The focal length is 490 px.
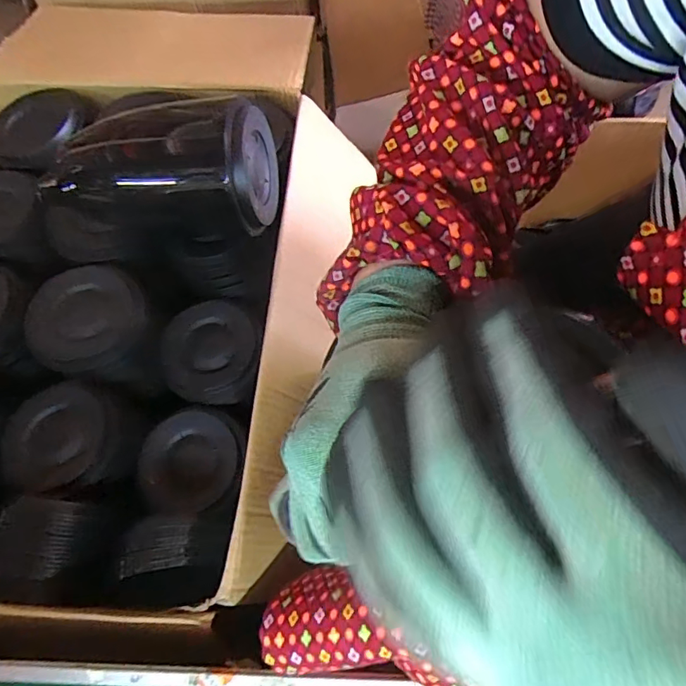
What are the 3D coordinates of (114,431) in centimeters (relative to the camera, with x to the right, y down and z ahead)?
(-24.4, 9.5, 52.7)

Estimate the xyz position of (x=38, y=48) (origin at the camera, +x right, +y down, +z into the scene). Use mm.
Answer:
(-494, -478, 802)

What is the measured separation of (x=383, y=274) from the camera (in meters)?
0.25

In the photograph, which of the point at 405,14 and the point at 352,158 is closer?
the point at 352,158

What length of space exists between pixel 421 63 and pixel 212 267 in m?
0.33

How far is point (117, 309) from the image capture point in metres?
0.54

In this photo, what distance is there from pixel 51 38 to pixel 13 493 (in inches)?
28.64

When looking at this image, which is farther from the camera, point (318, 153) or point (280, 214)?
point (318, 153)

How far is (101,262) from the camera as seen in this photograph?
56.1 cm

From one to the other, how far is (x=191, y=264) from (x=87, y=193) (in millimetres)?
121

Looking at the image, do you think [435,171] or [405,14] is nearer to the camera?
[435,171]

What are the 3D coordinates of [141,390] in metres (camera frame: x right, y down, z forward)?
(-0.221, 0.052, 0.541)

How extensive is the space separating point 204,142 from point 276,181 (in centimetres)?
9.8

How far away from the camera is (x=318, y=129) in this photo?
2.075 feet

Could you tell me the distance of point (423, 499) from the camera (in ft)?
0.40

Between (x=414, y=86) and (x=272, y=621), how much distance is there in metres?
0.36

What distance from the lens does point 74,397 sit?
0.53m

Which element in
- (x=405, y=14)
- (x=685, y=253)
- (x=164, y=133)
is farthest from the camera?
(x=405, y=14)

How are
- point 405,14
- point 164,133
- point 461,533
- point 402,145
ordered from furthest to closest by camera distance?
point 405,14
point 164,133
point 402,145
point 461,533

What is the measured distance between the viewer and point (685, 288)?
0.667ft

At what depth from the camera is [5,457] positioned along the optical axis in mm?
493

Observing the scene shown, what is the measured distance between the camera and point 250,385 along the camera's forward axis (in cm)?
55.8

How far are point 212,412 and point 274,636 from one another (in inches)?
11.07
